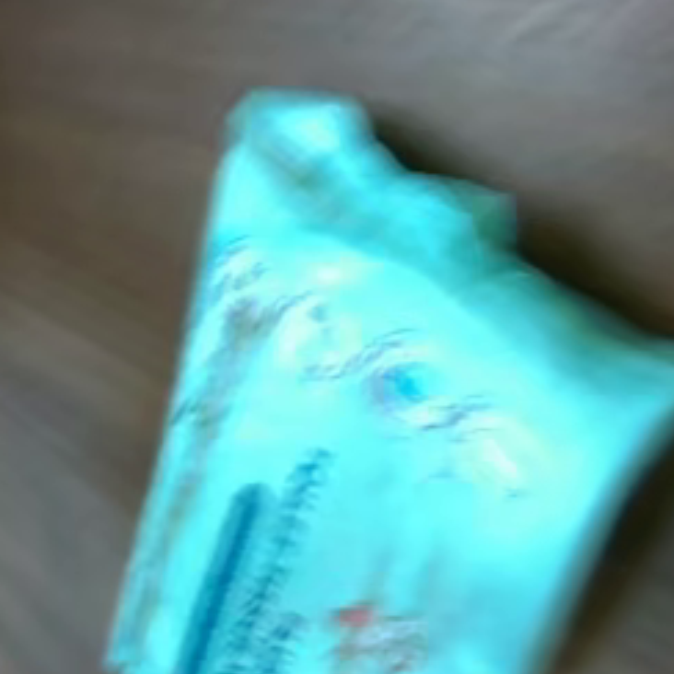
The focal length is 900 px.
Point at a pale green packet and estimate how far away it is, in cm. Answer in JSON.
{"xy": [429, 415], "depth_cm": 12.1}
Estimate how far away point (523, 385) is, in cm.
11.2
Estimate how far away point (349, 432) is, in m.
0.129
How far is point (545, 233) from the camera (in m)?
0.132
